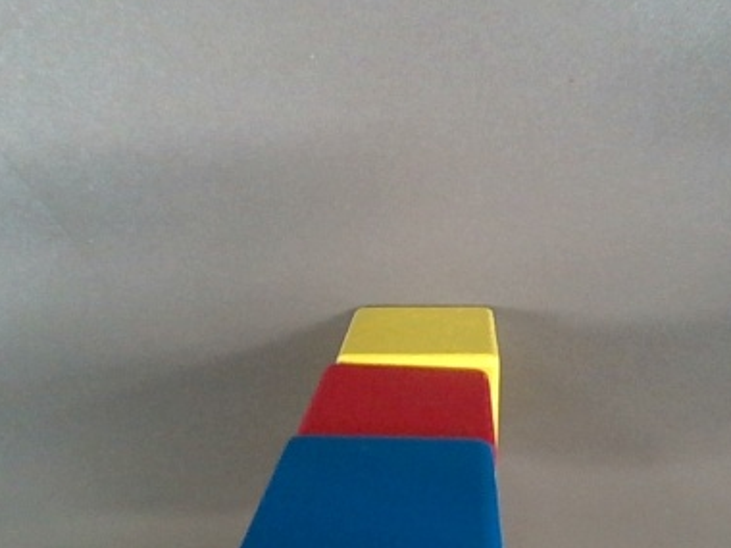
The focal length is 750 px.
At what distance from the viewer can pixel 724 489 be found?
27.1cm

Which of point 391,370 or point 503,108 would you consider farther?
point 503,108

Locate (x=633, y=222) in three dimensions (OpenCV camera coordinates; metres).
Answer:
(0.092, -0.018, 0.249)

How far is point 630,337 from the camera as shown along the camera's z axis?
26.0 cm

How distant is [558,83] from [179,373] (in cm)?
17.0

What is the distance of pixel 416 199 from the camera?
0.839 feet

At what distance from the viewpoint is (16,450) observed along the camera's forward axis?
11.86 inches

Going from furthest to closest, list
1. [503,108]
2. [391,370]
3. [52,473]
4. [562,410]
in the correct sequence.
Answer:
[52,473] → [562,410] → [503,108] → [391,370]

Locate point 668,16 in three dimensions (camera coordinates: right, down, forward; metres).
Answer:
(0.095, -0.080, 0.232)

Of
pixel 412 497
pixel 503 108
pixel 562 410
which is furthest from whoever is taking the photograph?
pixel 562 410

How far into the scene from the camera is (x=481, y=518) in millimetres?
142

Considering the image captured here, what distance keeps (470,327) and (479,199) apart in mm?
44

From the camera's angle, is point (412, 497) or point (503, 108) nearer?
point (412, 497)

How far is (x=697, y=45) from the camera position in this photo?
23.3cm

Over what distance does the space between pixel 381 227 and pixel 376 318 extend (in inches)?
1.23

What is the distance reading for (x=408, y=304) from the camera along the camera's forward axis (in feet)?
0.872

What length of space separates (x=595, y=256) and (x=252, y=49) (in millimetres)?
133

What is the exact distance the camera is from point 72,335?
0.284 m

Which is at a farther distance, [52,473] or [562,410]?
[52,473]

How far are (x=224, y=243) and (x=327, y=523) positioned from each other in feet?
0.476

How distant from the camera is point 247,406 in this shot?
0.930ft

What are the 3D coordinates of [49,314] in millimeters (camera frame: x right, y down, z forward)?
(-116, 15, 283)
